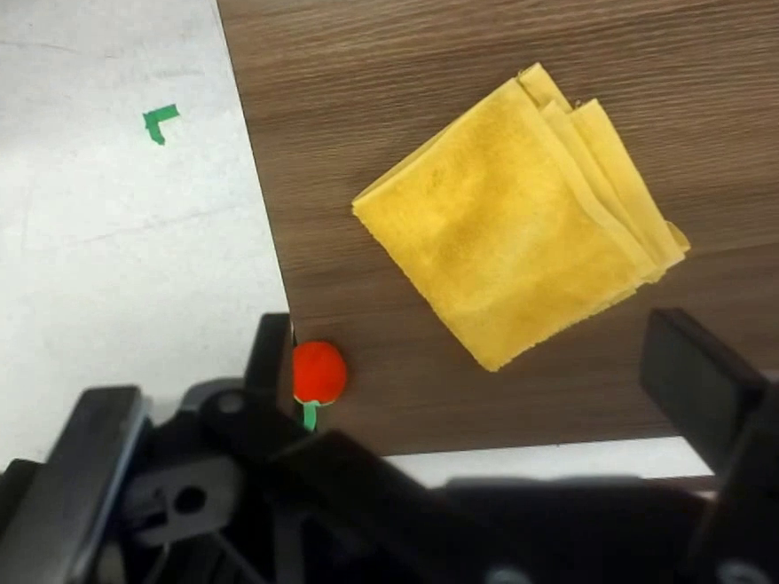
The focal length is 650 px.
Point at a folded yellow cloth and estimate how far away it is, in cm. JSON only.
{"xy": [512, 224], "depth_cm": 49.5}
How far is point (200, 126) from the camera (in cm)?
124.5
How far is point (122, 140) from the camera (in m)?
1.279
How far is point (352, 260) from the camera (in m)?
0.539
